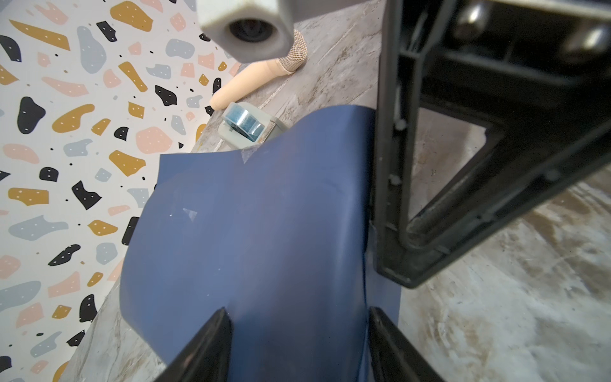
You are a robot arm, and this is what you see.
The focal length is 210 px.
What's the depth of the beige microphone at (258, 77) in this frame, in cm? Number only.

35.1

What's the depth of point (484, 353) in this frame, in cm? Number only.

10.2

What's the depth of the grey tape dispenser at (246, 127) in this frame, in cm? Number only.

24.5

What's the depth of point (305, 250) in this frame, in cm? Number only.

8.6

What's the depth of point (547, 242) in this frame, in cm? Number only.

10.5

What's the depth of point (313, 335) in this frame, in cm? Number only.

7.2

